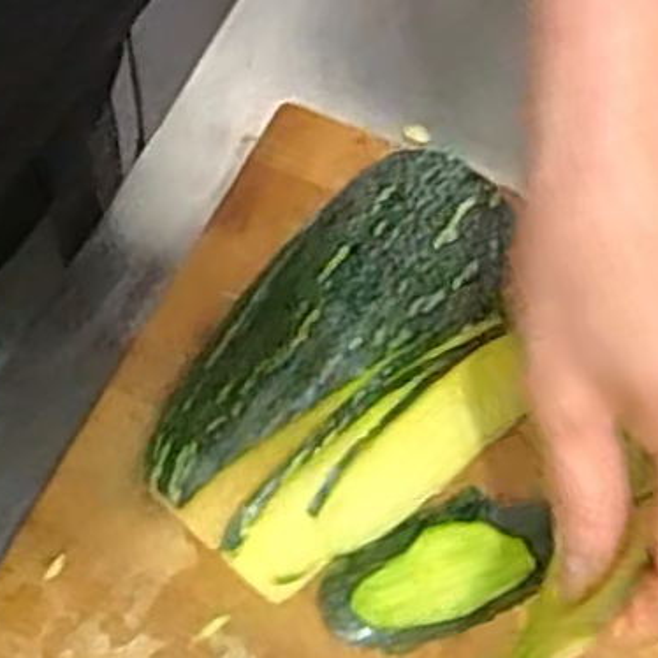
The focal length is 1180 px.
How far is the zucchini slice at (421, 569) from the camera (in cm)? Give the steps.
Opposite edges: (328, 630), (550, 514)
Actual size ≈ 8.4 cm
Size in pixels = √((550 − 328)² + (630 − 514)²) = 250 px
Distance from the camera = focal length × actual size / size in pixels = 1180 × 8.4 / 250 = 39.6 cm
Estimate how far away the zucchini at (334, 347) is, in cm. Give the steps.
Opposite edges: (508, 204), (185, 526)
Actual size ≈ 15.3 cm
Size in pixels = √((508 − 185)² + (526 − 204)²) = 456 px
Distance from the camera = focal length × actual size / size in pixels = 1180 × 15.3 / 456 = 39.6 cm
